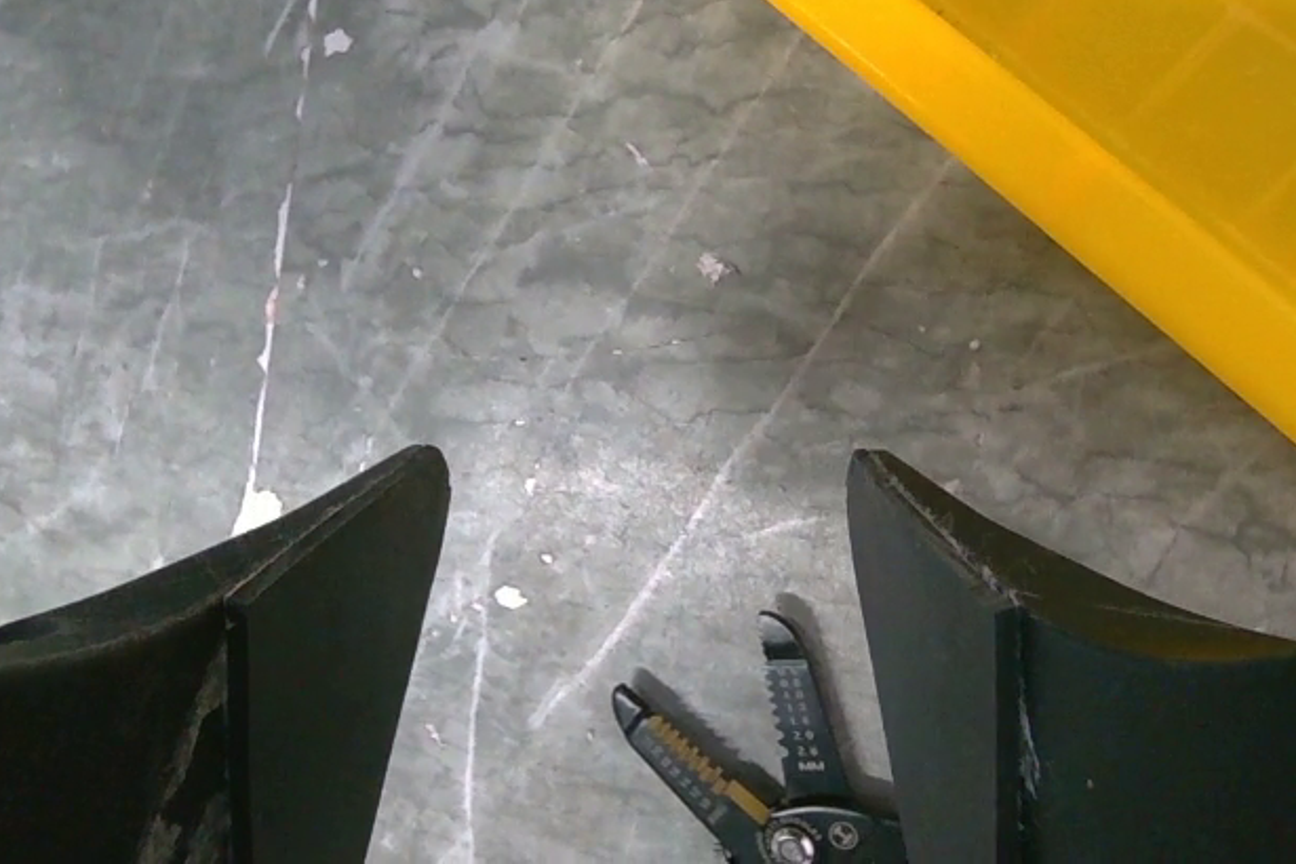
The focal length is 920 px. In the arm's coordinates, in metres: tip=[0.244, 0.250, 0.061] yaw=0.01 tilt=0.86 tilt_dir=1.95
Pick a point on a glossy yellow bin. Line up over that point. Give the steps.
Glossy yellow bin: pixel (1219, 43)
Going straight down, the gripper lands at: (747, 423)
Gap right in the picture: about 0.086 m
Gap up in the picture: about 0.071 m
Picture right, in the arm's axes = (cos(yaw), sin(yaw)) = (cos(0.01), sin(0.01)) = (1.000, 0.010)
Picture up, in the arm's axes = (-sin(yaw), cos(yaw)) = (-0.010, 1.000)
Move = gap right * picture right + gap up * picture up = 0.086 * (1.000, 0.010) + 0.071 * (-0.010, 1.000) = (0.085, 0.072) m
Goal = tip + move = (0.244, 0.250) + (0.085, 0.072) = (0.329, 0.322) m
Length of the move = sqrt(0.085^2 + 0.072^2) = 0.111 m
Lined up before moving (within 0.02 m)? 0.111 >= 0.02, so no
